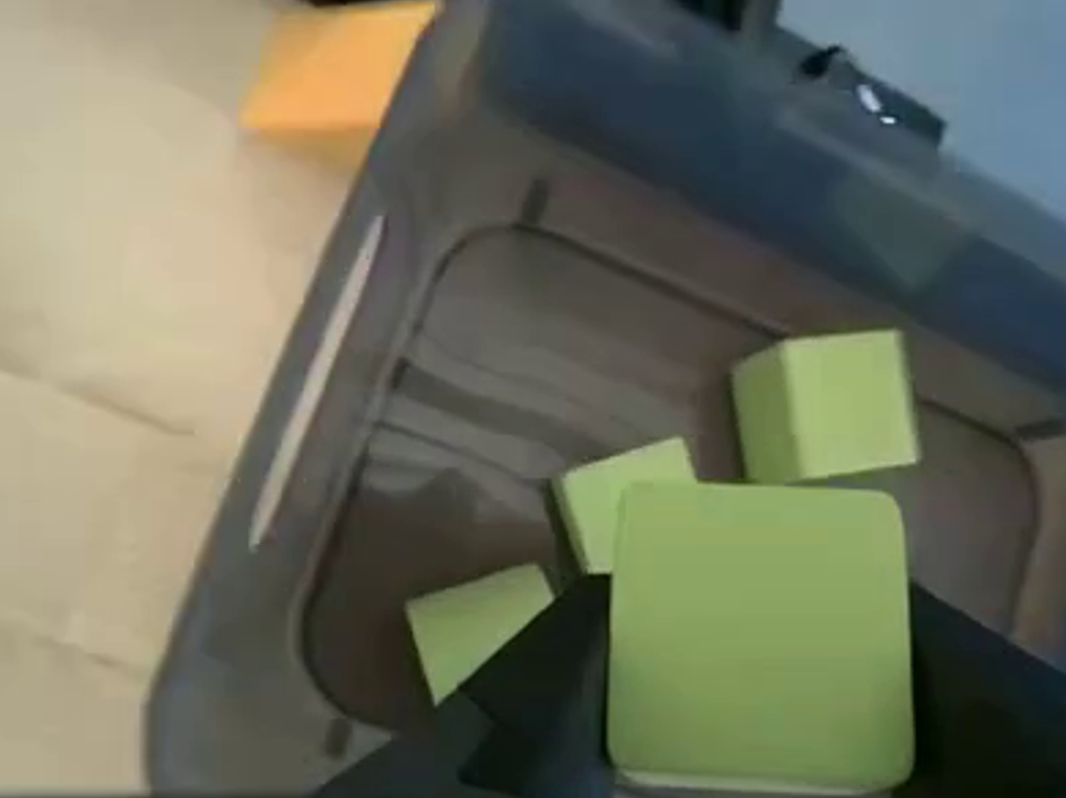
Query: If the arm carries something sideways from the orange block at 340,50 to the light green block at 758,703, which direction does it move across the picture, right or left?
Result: Right.
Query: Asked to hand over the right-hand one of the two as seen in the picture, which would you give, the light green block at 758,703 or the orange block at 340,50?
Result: The light green block.
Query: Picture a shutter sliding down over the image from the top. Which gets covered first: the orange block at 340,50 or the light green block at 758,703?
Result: The orange block.
